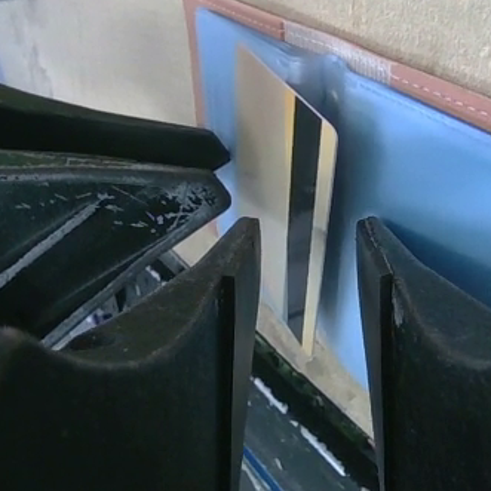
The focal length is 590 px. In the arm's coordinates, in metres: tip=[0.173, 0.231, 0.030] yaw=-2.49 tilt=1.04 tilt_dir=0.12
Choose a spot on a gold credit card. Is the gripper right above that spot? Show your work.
Gold credit card: at (284, 155)
Going straight down, the gripper lands at: (330, 220)
Gap right in the image ≈ -0.019 m
Gap up in the image ≈ 0.013 m
Image right, in the arm's axes = (cos(yaw), sin(yaw)) = (cos(-2.49), sin(-2.49)) = (-0.795, -0.606)
Image up, in the arm's axes = (-sin(yaw), cos(yaw)) = (0.606, -0.795)
Move = gap right * image right + gap up * image up = -0.019 * (-0.795, -0.606) + 0.013 * (0.606, -0.795) = (0.023, 0.001) m
Target = tip + move = (0.173, 0.231) + (0.023, 0.001) = (0.196, 0.232) m
Length of the move = sqrt(0.023^2 + 0.001^2) = 0.023 m
Lined up (within 0.02 m)? 0.023 >= 0.02, so no
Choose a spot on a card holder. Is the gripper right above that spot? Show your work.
Card holder: at (475, 203)
Going straight down, the gripper lands at: (330, 220)
Gap right in the image ≈ 0.039 m
Gap up in the image ≈ 0.020 m
Image right, in the arm's axes = (cos(yaw), sin(yaw)) = (cos(-2.49), sin(-2.49)) = (-0.795, -0.606)
Image up, in the arm's axes = (-sin(yaw), cos(yaw)) = (0.606, -0.795)
Move = gap right * image right + gap up * image up = 0.039 * (-0.795, -0.606) + 0.020 * (0.606, -0.795) = (-0.019, -0.040) m
Target = tip + move = (0.173, 0.231) + (-0.019, -0.040) = (0.154, 0.191) m
Length of the move = sqrt((-0.019)^2 + (-0.040)^2) = 0.044 m
Lined up (within 0.02 m)? 0.044 >= 0.02, so no
